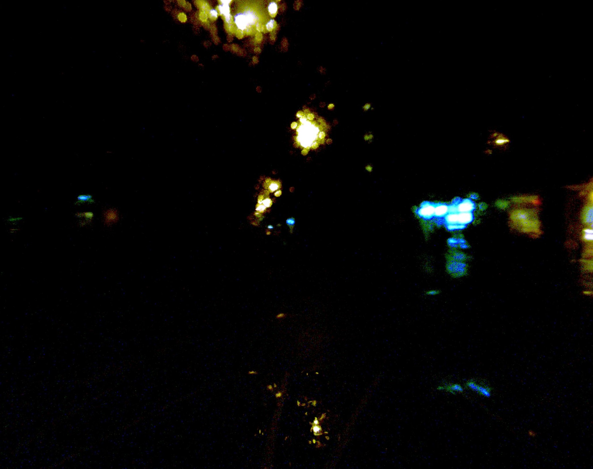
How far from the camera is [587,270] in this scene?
10.1 metres

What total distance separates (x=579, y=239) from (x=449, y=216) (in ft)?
22.9

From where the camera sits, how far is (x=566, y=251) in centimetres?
1166

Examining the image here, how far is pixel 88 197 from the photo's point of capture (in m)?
15.0

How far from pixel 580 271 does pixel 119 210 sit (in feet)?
69.2

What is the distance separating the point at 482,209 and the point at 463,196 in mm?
1758

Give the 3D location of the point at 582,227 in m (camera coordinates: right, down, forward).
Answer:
(11.49, -0.29, 11.67)

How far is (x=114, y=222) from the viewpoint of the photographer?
15.6 m

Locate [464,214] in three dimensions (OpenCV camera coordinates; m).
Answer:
(10.01, -1.22, 17.15)

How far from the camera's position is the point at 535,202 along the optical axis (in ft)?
41.6

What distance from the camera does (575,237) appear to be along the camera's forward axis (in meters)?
11.6

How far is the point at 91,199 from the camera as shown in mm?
15169

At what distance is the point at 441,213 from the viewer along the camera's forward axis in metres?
18.2

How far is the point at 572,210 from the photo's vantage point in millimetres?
11619

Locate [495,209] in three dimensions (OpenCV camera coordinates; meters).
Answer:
(10.54, -1.37, 15.24)
